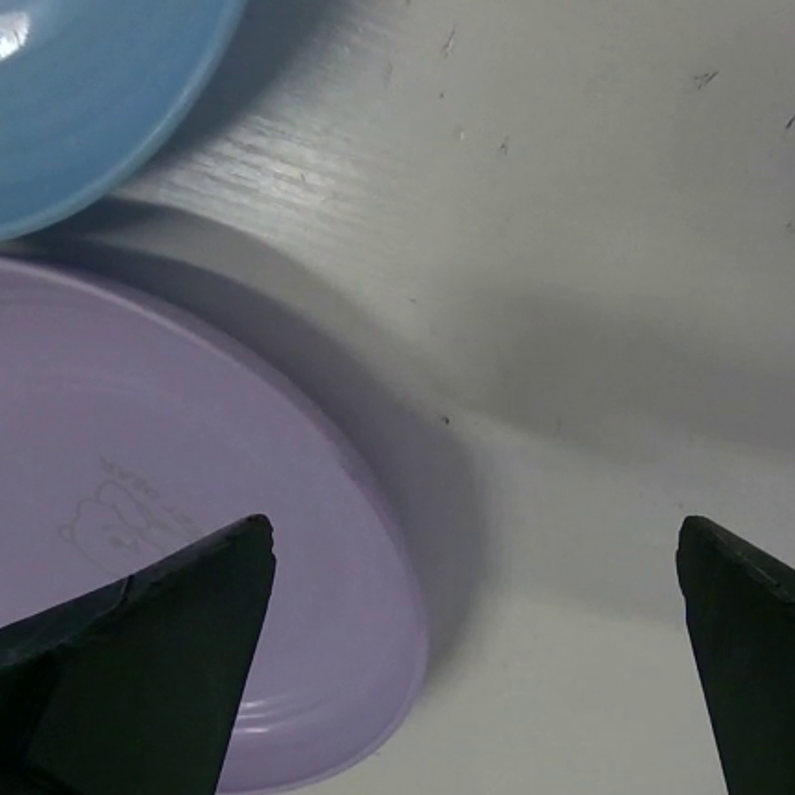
Someone sharing the camera's viewpoint is told to glance toward the purple plate at [82, 429]. With 12 o'clock straight ahead, should they glance nearer 9 o'clock or 3 o'clock?
9 o'clock
If a hook dragged the purple plate at [82, 429] horizontally until it reached the nearer side edge of the picture, would it move left or right?
left
